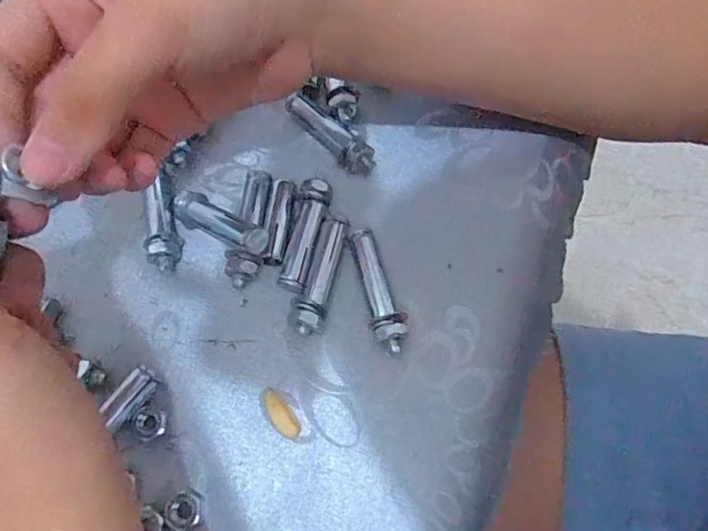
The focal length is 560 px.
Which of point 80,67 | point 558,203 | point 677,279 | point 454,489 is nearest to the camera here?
point 80,67

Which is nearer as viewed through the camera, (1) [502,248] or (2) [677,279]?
(1) [502,248]

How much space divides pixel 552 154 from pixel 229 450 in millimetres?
195

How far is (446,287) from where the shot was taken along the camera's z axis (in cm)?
23.9

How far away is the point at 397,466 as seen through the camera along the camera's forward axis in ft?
0.698

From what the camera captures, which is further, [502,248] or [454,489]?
[502,248]

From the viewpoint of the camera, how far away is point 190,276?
0.796 feet

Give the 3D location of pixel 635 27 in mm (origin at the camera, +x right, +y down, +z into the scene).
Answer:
(115, -97, 233)

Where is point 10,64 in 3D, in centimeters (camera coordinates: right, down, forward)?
(-10.5, -6.1, 16.3)

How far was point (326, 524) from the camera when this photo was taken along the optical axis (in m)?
0.206

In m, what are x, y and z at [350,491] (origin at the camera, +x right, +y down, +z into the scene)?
(-0.002, 0.085, 0.210)

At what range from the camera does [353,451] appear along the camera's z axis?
215mm

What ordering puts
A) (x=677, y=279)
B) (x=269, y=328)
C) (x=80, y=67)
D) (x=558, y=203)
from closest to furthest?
(x=80, y=67) → (x=269, y=328) → (x=558, y=203) → (x=677, y=279)

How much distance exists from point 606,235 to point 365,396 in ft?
3.278

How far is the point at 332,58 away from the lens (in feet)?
0.658

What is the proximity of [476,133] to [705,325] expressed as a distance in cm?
96.1

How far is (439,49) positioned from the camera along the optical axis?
21.3 centimetres

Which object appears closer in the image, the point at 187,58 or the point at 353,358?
the point at 187,58

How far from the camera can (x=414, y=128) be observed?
27.0 cm

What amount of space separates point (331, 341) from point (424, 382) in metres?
0.041

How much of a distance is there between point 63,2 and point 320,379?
159 millimetres

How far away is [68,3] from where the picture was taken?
16.7cm

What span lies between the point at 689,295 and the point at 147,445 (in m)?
1.083
